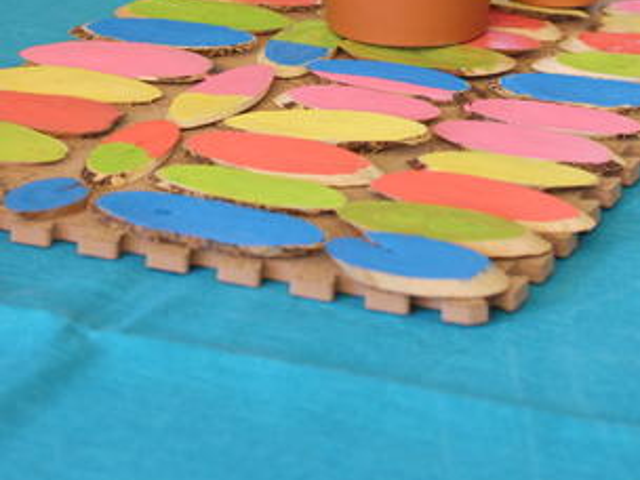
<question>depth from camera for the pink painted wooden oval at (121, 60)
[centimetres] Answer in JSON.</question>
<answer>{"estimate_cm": 141.6}</answer>
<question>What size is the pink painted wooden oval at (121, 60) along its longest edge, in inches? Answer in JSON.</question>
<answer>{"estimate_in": 4.4}</answer>
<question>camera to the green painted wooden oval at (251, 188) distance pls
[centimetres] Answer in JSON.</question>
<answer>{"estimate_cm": 123.6}</answer>
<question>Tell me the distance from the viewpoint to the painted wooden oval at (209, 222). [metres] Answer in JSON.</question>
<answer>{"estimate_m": 1.204}</answer>
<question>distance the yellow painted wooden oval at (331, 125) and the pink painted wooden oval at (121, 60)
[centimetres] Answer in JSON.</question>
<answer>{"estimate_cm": 16.5}</answer>
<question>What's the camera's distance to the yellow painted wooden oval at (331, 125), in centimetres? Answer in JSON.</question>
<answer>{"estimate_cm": 131.4}</answer>
